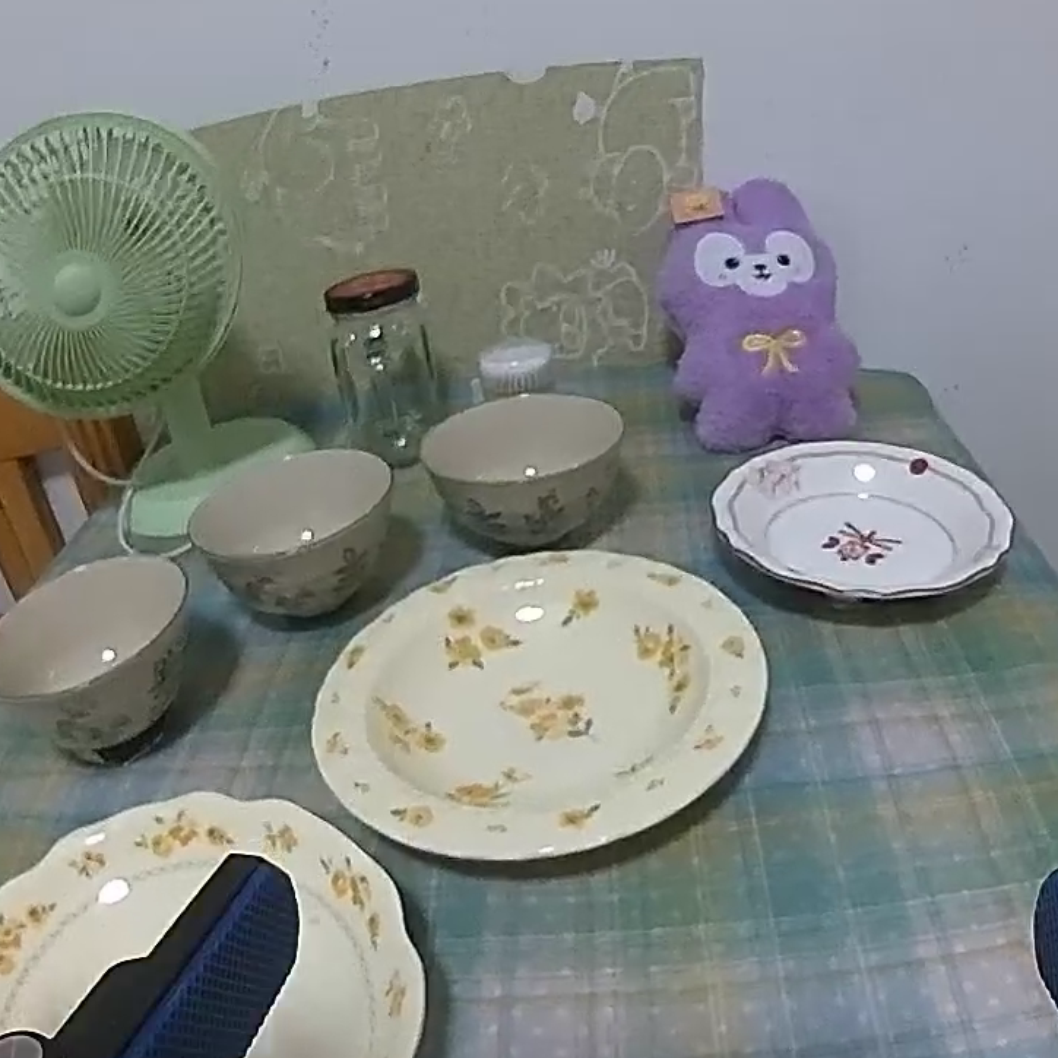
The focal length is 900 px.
What's the actual width across the small pink-rimmed plate at pixel (854, 520)? Report lengths in centimetres. 17.4
Estimate depth: the purple plush toy at pixel (747, 276). Report lengths in centimetres. 62.3
I'd like the distance from the camera to the small pink-rimmed plate at pixel (854, 520). Report lengths in centimetres. 54.7
Tell me the distance between the small pink-rimmed plate at pixel (854, 520) and the green fan at pixel (89, 243). Report lengths in centimetres. 51.0
